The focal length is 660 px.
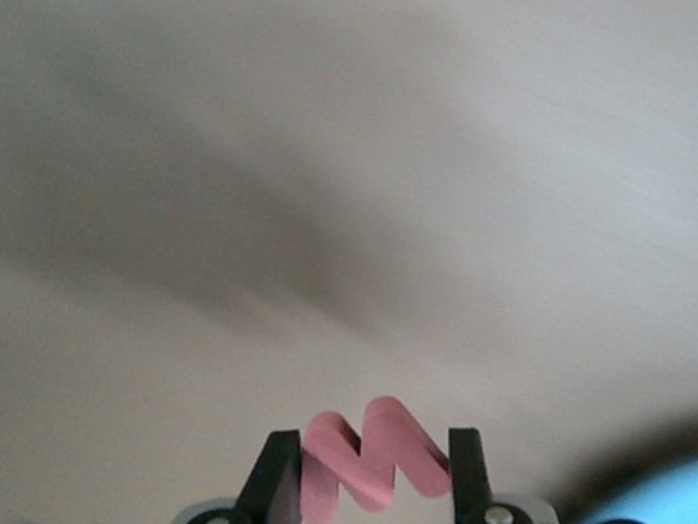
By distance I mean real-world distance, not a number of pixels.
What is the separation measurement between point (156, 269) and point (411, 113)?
105mm

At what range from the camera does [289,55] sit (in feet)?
0.715

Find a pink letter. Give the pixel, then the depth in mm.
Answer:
[375,454], 141 mm

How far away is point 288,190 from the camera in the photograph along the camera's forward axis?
9.06 inches

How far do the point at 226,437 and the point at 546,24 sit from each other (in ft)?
0.612

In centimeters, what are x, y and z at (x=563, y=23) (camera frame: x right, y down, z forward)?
(7.0, -7.8, 20.6)

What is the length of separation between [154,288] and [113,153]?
1.94 inches

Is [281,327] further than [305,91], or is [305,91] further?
[281,327]

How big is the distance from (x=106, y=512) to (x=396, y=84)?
0.196 m

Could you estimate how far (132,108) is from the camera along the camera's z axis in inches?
8.97

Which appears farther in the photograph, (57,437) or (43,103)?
(57,437)

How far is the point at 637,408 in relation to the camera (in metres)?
0.238

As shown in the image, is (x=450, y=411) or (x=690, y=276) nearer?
(x=690, y=276)

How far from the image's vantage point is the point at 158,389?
0.835 feet

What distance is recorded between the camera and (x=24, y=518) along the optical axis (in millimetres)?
274

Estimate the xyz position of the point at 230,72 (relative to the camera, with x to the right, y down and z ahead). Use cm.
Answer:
(-3.9, -6.3, 22.1)

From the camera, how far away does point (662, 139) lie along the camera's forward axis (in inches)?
8.37

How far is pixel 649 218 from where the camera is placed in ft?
0.722
